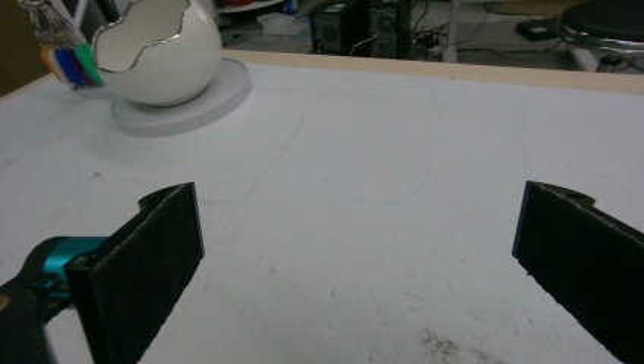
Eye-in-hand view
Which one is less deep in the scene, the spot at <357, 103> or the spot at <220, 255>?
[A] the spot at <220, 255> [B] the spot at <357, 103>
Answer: A
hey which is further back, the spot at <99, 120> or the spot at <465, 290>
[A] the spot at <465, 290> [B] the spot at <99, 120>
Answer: B
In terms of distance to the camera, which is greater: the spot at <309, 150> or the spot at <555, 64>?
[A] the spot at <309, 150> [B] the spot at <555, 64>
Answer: B
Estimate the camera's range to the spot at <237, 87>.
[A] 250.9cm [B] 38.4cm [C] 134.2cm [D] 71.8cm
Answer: B
